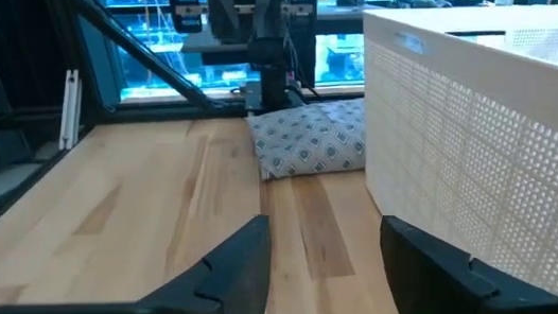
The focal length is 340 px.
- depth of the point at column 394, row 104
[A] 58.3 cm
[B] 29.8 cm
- B
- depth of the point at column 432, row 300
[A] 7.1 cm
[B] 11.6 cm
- A
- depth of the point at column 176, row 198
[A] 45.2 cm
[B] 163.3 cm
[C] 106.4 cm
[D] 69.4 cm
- A
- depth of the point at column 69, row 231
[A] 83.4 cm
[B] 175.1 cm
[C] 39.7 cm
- C
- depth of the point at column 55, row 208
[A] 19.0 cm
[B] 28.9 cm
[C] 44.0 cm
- C
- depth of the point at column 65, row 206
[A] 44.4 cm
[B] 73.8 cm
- A
